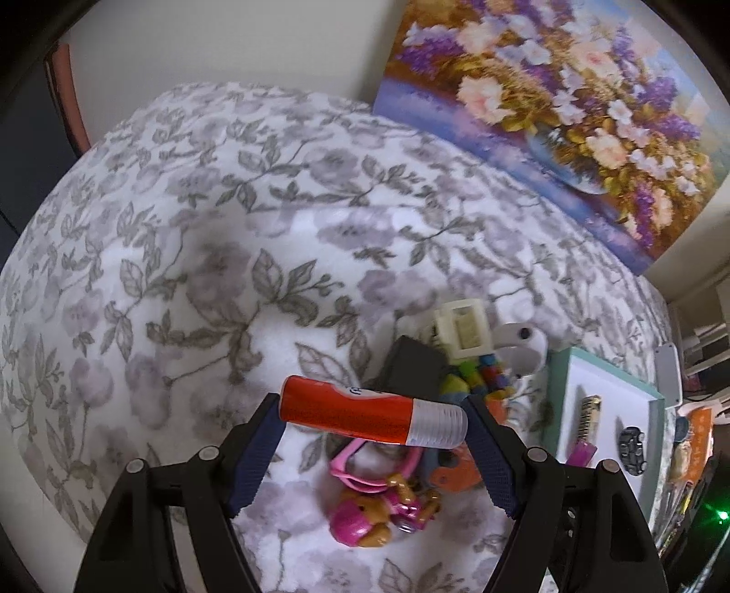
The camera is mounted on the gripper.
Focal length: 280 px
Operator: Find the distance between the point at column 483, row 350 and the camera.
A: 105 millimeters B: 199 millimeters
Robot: B
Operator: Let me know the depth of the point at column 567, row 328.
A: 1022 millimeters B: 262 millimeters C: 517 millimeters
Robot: B
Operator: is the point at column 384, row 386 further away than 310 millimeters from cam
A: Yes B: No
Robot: B
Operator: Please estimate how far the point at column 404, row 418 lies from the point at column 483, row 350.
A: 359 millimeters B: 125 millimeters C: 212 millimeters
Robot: B
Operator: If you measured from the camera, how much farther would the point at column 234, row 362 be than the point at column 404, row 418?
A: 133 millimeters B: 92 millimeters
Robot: B
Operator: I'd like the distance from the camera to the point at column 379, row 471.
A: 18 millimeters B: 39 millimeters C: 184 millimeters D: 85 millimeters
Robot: C
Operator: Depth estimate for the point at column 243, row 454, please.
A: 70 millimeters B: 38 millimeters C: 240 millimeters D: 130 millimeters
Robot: A
